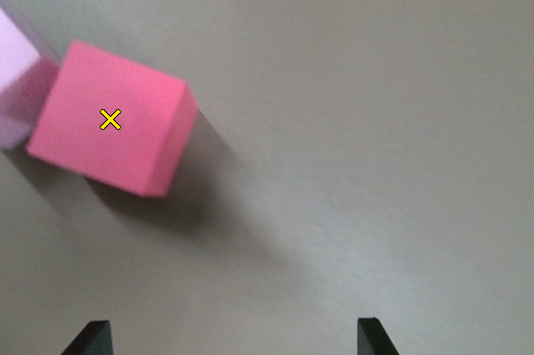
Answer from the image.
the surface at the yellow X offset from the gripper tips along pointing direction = 0.04 metres.
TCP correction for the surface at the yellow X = Left 0.06 metres / up 0.08 metres.
